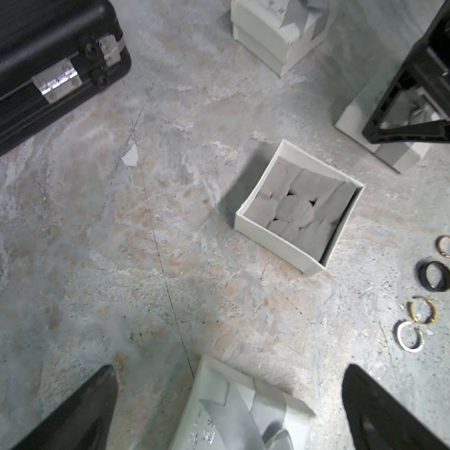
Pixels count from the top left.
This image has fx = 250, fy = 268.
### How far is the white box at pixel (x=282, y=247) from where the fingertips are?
0.107 meters

